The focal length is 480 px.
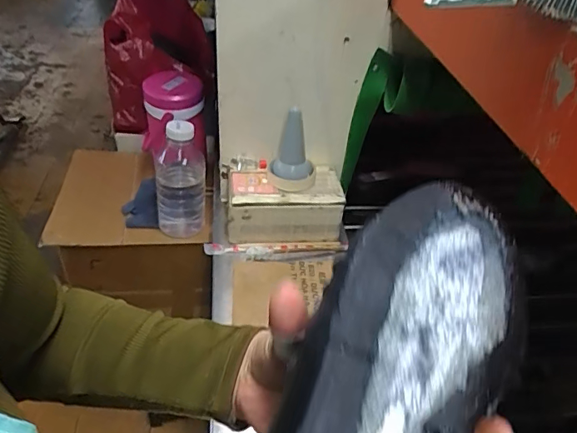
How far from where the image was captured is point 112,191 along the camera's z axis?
1.060 meters

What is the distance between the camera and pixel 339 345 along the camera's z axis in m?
0.183

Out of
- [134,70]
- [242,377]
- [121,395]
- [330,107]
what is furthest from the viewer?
[134,70]

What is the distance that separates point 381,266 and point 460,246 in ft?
0.189

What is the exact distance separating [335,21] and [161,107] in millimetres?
407

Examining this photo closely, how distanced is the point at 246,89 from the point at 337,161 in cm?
33.0

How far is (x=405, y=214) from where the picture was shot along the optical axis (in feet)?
0.790

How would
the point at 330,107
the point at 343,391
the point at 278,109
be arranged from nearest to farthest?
the point at 343,391
the point at 278,109
the point at 330,107

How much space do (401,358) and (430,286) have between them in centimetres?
4.1

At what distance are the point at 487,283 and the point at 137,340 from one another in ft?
0.771

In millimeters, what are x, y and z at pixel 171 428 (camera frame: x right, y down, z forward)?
(-336, 611, 1379)

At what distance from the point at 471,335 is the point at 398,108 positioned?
609mm

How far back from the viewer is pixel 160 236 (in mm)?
961

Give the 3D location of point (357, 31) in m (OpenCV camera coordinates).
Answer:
(0.099, -0.266, 0.685)

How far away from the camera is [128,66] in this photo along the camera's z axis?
42.55 inches

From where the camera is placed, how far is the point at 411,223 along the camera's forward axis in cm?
23.5

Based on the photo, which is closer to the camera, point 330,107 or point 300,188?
point 300,188

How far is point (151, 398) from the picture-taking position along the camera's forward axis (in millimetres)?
313

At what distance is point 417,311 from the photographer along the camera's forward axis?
0.204 m

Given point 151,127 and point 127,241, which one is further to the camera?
point 151,127

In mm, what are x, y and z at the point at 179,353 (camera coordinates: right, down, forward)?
(-73, 91, 318)

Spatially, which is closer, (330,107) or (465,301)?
(465,301)

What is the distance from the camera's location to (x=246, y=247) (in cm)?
81.1
